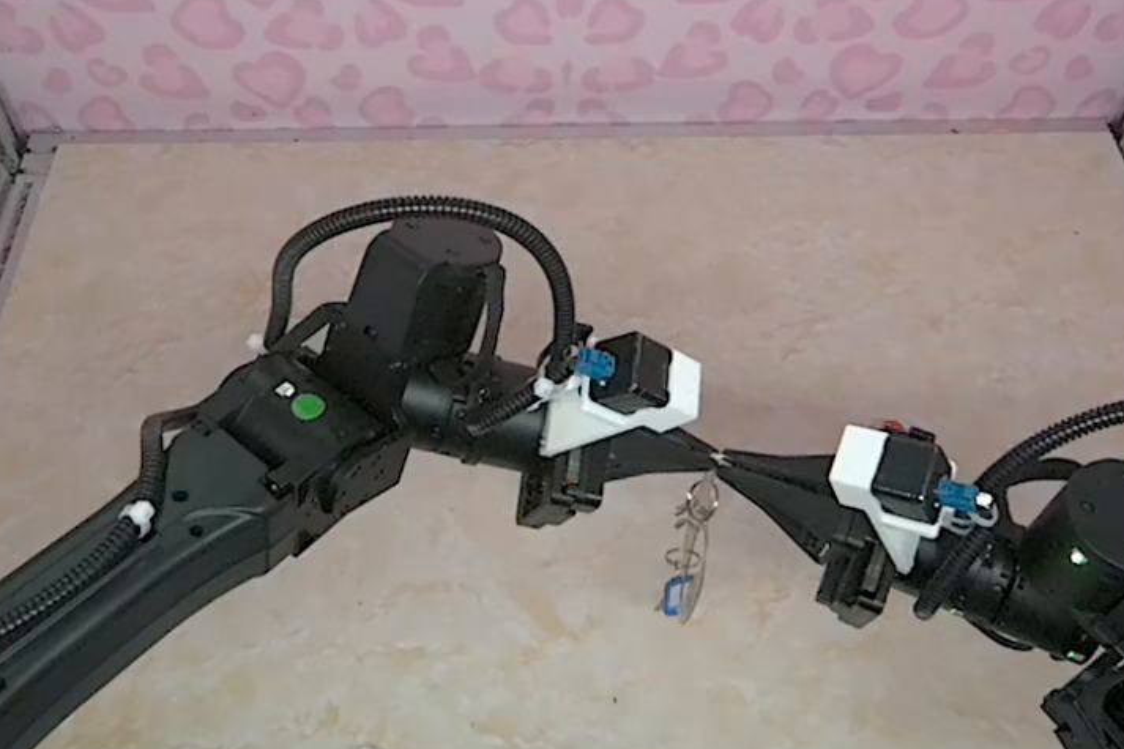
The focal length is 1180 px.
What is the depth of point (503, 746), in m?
0.845
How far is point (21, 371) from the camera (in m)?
1.060
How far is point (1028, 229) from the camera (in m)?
1.148
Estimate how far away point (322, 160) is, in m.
1.213
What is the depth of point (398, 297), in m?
0.557
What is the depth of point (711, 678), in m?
0.876
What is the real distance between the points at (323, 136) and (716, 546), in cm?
59.3
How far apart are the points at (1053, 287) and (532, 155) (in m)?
0.515
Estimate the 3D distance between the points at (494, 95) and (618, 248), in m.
0.220
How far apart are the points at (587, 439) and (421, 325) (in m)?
0.100
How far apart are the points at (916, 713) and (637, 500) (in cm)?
34.9
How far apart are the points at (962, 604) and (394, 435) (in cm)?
30.8
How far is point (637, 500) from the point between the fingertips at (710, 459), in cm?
5.1
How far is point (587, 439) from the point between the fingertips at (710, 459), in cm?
10.5
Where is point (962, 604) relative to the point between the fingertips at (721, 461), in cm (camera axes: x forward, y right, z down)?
-5.3, 11.5, 6.4
